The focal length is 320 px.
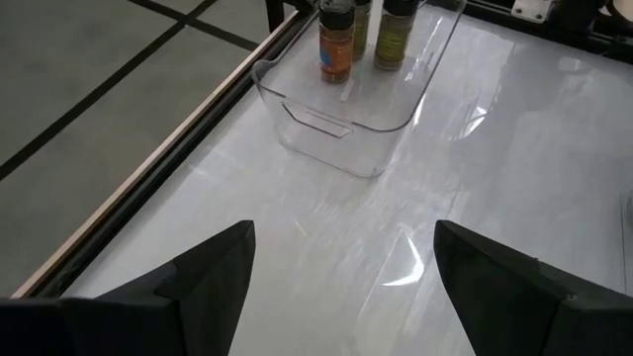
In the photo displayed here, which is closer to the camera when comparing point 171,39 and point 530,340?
point 530,340

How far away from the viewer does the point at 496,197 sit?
36.9 cm

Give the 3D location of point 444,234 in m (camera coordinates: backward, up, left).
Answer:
(-0.099, -0.017, -0.039)

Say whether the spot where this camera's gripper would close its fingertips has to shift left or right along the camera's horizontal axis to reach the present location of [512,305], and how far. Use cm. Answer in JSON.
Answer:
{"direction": "right", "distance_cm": 3.3}

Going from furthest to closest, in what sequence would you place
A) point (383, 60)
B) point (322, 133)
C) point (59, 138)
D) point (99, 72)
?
point (99, 72) → point (59, 138) → point (383, 60) → point (322, 133)

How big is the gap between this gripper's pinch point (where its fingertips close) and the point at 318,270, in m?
0.24

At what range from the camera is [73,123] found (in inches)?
59.30

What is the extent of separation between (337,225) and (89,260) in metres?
0.27

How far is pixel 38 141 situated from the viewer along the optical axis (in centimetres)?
145.7

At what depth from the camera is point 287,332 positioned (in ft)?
1.00

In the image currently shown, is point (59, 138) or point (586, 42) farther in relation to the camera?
point (59, 138)

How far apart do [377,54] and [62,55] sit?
6.645 feet

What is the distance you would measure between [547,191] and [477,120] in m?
0.12

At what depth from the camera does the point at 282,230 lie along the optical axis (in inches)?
13.96

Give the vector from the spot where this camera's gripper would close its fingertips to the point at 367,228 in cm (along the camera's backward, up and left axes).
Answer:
(-24.5, -3.4, -4.4)

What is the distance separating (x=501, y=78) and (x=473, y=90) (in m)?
0.05

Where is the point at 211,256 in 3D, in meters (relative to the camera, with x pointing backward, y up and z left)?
(-0.077, -0.018, 0.026)

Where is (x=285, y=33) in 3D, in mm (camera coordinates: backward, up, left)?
(-505, 234, 53)

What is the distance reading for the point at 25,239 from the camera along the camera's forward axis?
122.7 cm

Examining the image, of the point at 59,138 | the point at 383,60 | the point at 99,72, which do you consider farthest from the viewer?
the point at 99,72

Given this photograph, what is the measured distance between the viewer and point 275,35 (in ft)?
1.63

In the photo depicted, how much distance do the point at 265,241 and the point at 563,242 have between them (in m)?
0.32

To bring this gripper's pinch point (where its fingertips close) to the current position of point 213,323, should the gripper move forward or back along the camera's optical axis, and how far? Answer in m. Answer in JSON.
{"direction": "back", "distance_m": 0.035}

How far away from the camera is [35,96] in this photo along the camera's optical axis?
159.4 centimetres

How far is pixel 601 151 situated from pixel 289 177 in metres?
0.39

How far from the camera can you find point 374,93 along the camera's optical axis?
0.45 m

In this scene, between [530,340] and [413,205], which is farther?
[413,205]
